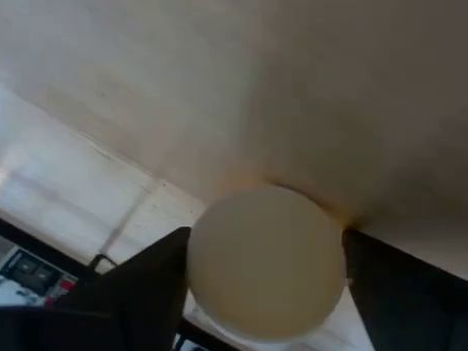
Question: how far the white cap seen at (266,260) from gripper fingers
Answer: Approximately 1.9cm.

